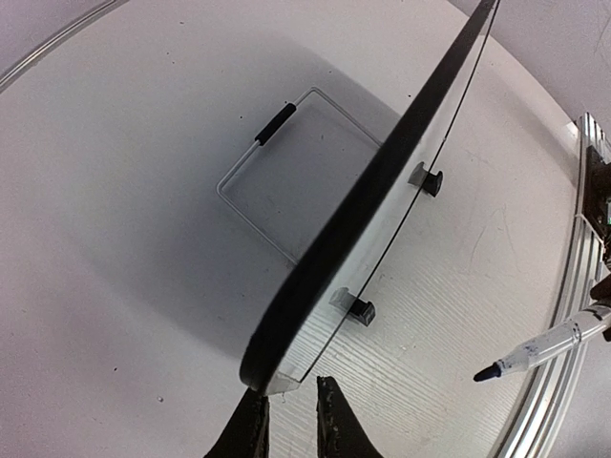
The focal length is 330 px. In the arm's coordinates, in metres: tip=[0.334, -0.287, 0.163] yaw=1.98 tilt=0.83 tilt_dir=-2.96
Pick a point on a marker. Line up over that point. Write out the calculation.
Marker: at (531, 350)
Spot straight below the gripper: (251, 357)
Error right in the picture ≈ 0.055 m
Error up in the picture ≈ 0.007 m
Picture right, in the arm's axes = (cos(yaw), sin(yaw)) = (cos(1.98), sin(1.98)) = (-0.398, 0.917)
Picture up, in the arm's axes = (-sin(yaw), cos(yaw)) = (-0.917, -0.398)
Move = error right × picture right + error up × picture up = 0.055 × (-0.398, 0.917) + 0.007 × (-0.917, -0.398) = (-0.028, 0.048) m
New position = tip + move = (0.334, -0.287) + (-0.028, 0.048) = (0.306, -0.239) m
Length of the move = √((-0.028)² + 0.048²) = 0.056 m
Lined up already (within 0.02 m)? 0.056 ≥ 0.02, so no
